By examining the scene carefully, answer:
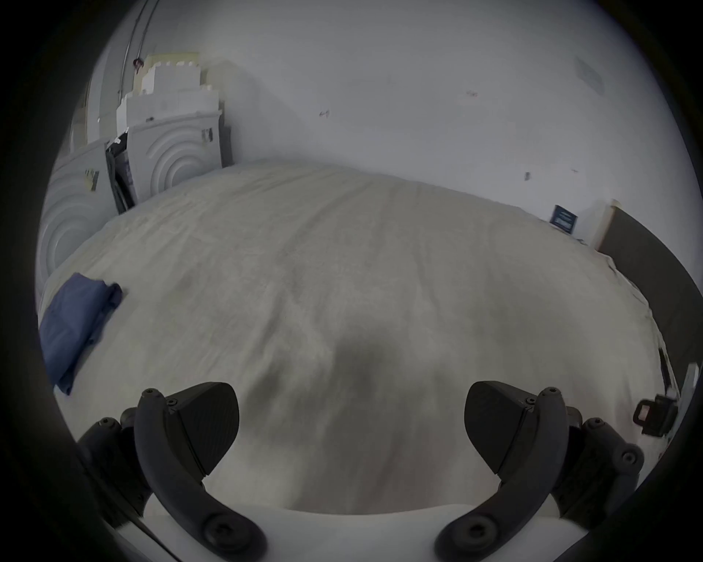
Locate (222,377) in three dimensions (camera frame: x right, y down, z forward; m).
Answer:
(-0.096, 0.071, 0.123)

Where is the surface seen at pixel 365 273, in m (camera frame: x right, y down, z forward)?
(0.015, -0.009, 0.225)

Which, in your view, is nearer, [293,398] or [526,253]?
[293,398]

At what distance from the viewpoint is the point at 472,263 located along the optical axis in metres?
0.266

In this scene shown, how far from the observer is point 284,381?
0.131m

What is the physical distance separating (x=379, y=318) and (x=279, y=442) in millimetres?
127

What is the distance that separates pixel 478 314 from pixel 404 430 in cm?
14.3

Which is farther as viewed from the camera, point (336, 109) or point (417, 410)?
point (336, 109)

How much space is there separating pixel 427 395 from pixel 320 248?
0.201m

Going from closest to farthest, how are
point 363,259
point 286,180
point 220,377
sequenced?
1. point 220,377
2. point 363,259
3. point 286,180

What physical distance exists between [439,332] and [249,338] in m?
0.164

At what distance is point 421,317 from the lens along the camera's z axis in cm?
18.5

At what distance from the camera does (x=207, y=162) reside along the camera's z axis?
798mm

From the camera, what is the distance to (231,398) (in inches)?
2.89

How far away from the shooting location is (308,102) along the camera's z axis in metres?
0.730

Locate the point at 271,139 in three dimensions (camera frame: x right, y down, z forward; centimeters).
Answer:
(-43.0, -76.3, 88.6)

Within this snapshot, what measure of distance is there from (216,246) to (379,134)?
847 mm

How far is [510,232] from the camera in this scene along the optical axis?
0.407 m

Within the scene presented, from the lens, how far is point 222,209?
0.350 m

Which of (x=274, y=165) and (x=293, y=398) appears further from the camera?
(x=274, y=165)

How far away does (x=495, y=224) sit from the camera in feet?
1.419

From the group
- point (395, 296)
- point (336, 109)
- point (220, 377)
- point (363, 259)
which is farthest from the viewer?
point (336, 109)

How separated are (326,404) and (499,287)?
0.250 meters
